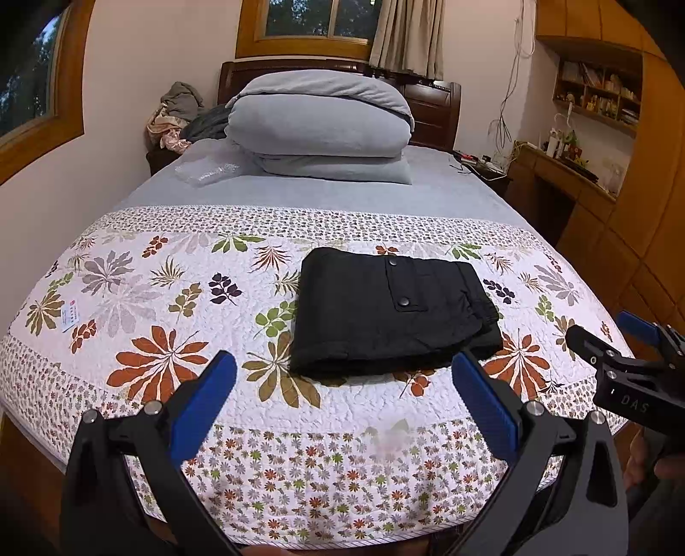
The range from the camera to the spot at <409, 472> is 24.8 cm.
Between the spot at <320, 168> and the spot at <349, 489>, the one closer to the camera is the spot at <349, 489>.
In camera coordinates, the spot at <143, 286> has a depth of 42.1 cm.
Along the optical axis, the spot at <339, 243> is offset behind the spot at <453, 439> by 37.0 cm.
